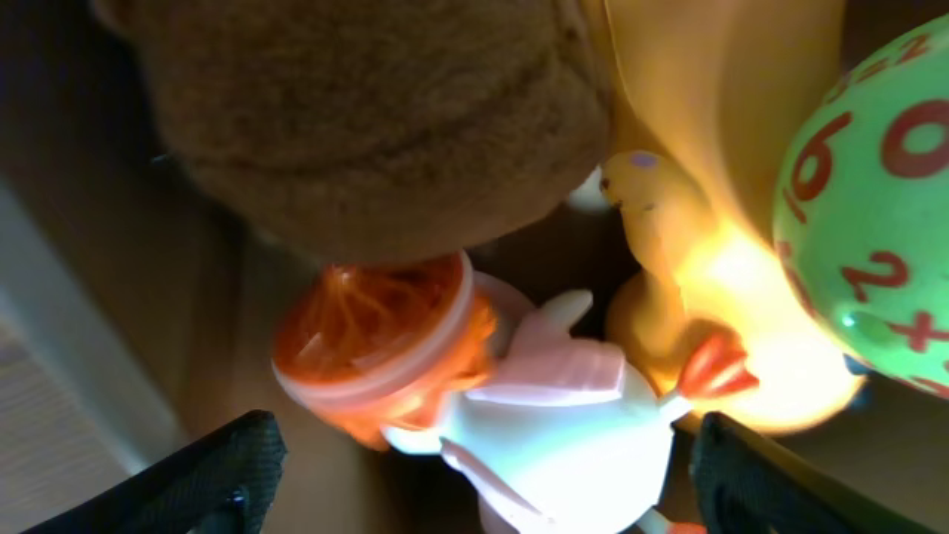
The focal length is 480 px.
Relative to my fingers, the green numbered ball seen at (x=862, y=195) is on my right.
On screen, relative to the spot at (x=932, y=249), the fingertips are lower.
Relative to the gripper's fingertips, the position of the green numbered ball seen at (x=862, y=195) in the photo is higher.
